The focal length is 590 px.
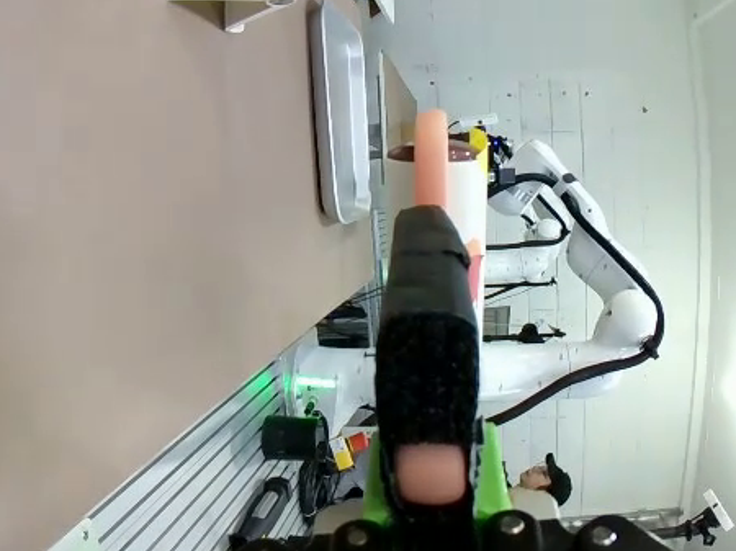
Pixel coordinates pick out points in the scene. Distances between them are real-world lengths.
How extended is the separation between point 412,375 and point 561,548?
45mm

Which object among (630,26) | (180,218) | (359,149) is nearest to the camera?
(180,218)

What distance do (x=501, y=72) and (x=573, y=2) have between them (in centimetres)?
68.8

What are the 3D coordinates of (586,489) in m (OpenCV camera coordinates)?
(1.537, 1.513, 3.789)

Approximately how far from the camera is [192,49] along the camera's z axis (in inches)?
19.12

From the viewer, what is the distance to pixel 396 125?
244.6 cm

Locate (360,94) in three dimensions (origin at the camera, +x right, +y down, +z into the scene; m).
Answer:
(-0.018, -0.364, 1.146)

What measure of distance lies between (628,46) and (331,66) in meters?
3.169

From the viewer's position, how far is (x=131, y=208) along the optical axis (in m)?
0.401

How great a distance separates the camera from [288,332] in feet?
2.419

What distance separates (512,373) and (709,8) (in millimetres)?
3170

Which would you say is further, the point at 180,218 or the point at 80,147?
the point at 180,218

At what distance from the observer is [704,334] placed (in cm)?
338.6

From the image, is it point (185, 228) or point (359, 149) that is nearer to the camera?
point (185, 228)

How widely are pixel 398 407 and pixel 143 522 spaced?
23.88 inches

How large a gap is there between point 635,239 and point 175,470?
3.503m

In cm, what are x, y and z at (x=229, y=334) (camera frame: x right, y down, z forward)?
(-13.5, 5.6, 56.3)

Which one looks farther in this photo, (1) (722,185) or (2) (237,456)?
(1) (722,185)

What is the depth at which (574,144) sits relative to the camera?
3.592m

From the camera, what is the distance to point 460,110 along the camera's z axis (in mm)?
3802

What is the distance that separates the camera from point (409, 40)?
12.520ft

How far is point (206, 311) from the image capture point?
0.517 meters

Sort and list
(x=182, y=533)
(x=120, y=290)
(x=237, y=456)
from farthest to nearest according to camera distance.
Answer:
(x=237, y=456)
(x=182, y=533)
(x=120, y=290)
